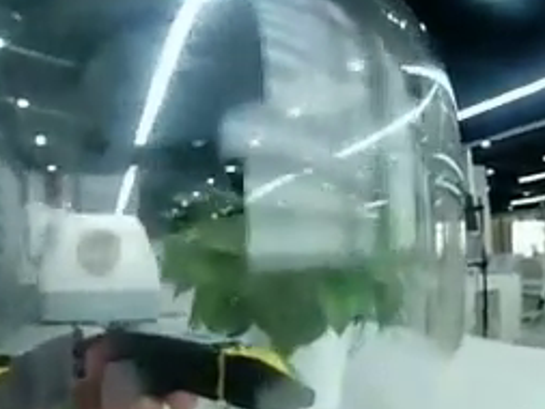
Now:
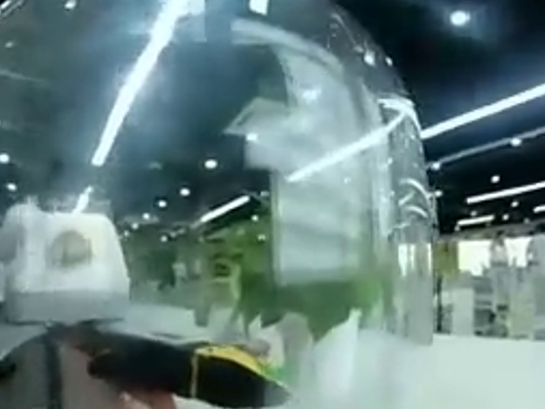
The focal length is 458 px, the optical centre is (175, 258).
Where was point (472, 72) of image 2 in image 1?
[517, 45]
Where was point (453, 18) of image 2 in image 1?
out of view
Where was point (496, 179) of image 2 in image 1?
out of view
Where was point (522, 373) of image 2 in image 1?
[531, 402]
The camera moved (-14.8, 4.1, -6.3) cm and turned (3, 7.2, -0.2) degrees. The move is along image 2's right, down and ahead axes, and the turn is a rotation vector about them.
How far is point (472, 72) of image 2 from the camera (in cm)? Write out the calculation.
Match in image 1: (517, 45)
Lens distortion: too large to triangulate
Estimated depth ≈ 297.1 cm
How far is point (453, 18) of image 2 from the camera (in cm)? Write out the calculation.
Match in image 1: out of view, so can't triangulate
Estimated depth ≈ 247.8 cm
